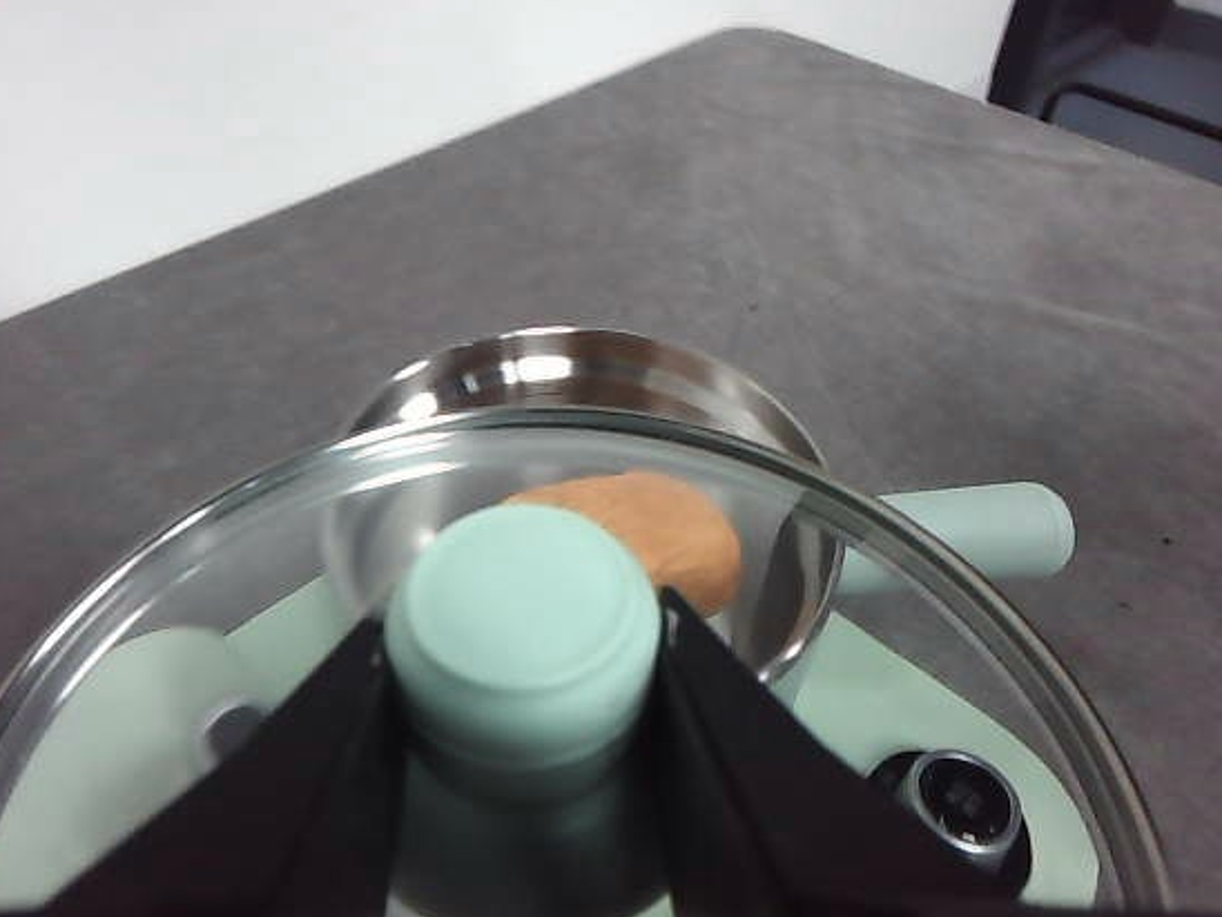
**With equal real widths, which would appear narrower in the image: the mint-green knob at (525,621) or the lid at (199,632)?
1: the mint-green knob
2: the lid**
2

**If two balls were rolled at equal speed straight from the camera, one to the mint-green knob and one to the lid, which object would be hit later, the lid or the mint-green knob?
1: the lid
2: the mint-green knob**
1

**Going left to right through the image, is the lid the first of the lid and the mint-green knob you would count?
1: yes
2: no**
1

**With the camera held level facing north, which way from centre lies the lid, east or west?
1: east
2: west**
2

